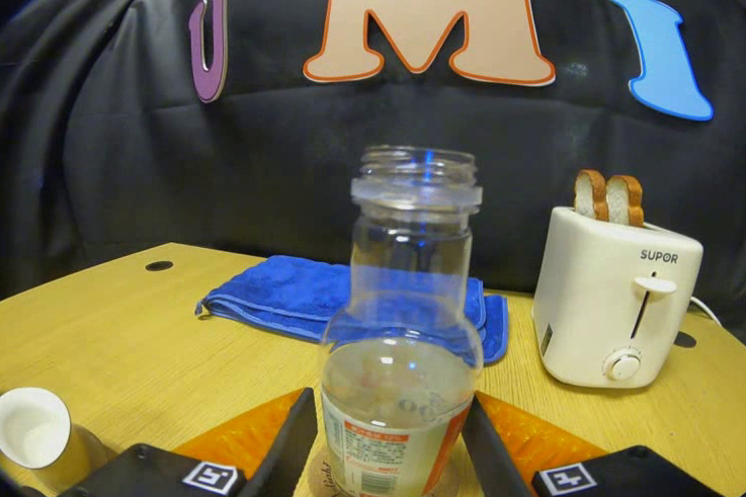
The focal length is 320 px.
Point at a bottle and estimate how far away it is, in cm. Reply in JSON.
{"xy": [401, 338], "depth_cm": 9.7}
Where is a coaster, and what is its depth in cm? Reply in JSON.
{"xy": [329, 493], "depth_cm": 13.3}
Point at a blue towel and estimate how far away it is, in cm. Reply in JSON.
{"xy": [288, 293], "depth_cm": 38.8}
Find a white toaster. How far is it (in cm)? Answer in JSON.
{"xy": [617, 272], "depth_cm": 20.5}
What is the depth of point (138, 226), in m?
0.666
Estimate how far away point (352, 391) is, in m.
0.094
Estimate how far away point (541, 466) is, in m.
0.076
